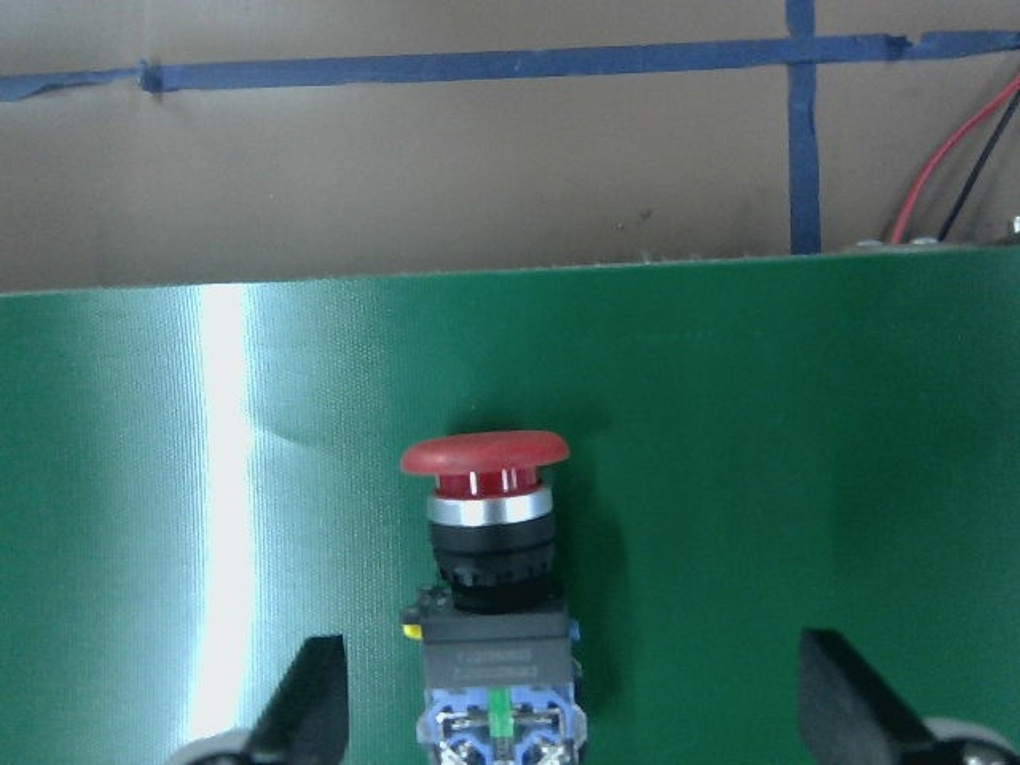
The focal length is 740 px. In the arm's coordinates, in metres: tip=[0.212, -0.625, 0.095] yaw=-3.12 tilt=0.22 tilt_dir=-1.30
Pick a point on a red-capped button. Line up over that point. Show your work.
Red-capped button: at (482, 550)
Going straight down, the gripper lands at: (567, 637)
Gap right in the picture ~ -0.020 m
Gap up in the picture ~ 0.019 m
Picture right, in the arm's axes = (cos(yaw), sin(yaw)) = (cos(-3.12), sin(-3.12)) = (-1.000, -0.022)
Picture up, in the arm's axes = (-sin(yaw), cos(yaw)) = (0.022, -1.000)
Move = gap right * picture right + gap up * picture up = -0.020 * (-1.000, -0.022) + 0.019 * (0.022, -1.000) = (0.020, -0.019) m
Goal = tip + move = (0.212, -0.625) + (0.020, -0.019) = (0.232, -0.644) m
Length of the move = sqrt(0.020**2 + (-0.019)**2) = 0.028 m
Lined up before moving (within 0.02 m)? 0.028 >= 0.02, so no
